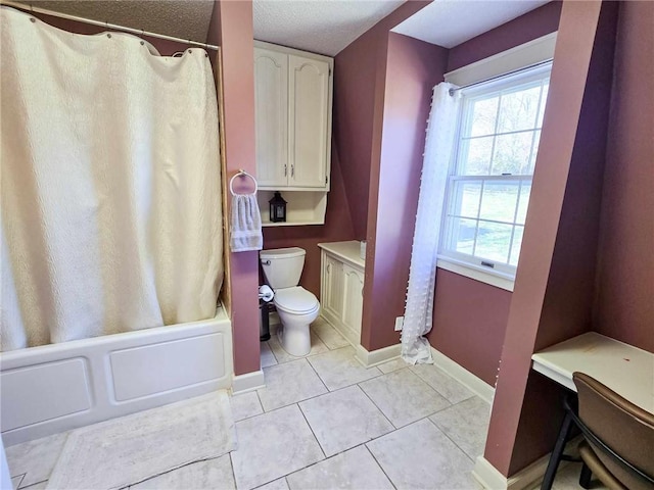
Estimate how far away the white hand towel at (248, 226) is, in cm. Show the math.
Opposite edges: (247, 194), (247, 251)
Actual size ≈ 33.3 cm
Size in the image = 251 - 194 = 57 px
Focal length ≈ 300 px
Depth = focal length * actual size / size in the image = 300 * 33.3 / 57 = 175.3 cm
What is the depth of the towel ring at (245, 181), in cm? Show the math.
Opposite edges: (228, 183), (257, 183)
Actual size ≈ 16.4 cm
Size in the image = 257 - 228 = 29 px
Depth = focal length * actual size / size in the image = 300 * 16.4 / 29 = 169.7 cm
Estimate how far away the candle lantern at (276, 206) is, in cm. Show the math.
Opposite edges: (277, 191), (278, 222)
Actual size ≈ 28.5 cm
Size in the image = sqrt((278 - 277)^2 + (222 - 191)^2) = 31 px
Depth = focal length * actual size / size in the image = 300 * 28.5 / 31 = 275.8 cm
